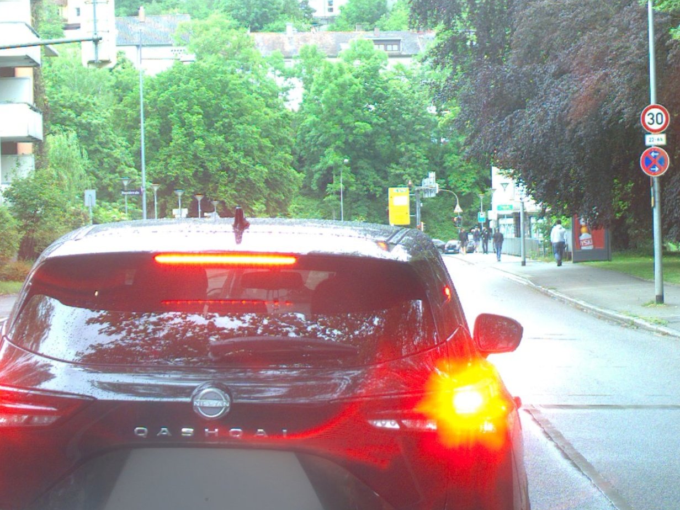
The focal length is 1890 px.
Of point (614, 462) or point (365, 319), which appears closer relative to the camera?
point (365, 319)

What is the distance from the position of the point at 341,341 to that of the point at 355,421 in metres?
0.22

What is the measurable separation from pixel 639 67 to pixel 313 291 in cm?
4035

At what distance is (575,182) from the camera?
205 feet

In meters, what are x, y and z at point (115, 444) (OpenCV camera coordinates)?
(-0.61, 0.51, 5.13)

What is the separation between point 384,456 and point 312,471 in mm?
200

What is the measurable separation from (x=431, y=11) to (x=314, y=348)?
60946 mm

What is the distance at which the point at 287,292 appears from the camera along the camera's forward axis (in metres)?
5.15

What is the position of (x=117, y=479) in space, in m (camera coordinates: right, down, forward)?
(-0.61, 0.61, 5.16)

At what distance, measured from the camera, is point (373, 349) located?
5.21 meters

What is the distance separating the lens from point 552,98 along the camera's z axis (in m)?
57.1

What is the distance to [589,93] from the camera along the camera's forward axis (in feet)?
176

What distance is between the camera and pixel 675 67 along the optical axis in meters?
45.2

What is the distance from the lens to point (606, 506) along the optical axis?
11.3 m

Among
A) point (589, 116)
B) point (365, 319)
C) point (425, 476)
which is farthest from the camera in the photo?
point (589, 116)

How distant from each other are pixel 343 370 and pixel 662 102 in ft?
141

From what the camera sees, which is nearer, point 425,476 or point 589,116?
point 425,476

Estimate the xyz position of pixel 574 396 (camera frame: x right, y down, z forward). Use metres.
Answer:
(2.35, 1.41, 18.90)

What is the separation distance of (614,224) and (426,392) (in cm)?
6484

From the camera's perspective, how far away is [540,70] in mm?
58226

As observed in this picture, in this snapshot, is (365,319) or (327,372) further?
(365,319)

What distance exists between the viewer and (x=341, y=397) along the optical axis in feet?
16.8

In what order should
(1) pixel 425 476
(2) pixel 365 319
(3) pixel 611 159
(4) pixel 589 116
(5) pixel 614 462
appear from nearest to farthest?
(1) pixel 425 476 → (2) pixel 365 319 → (5) pixel 614 462 → (4) pixel 589 116 → (3) pixel 611 159
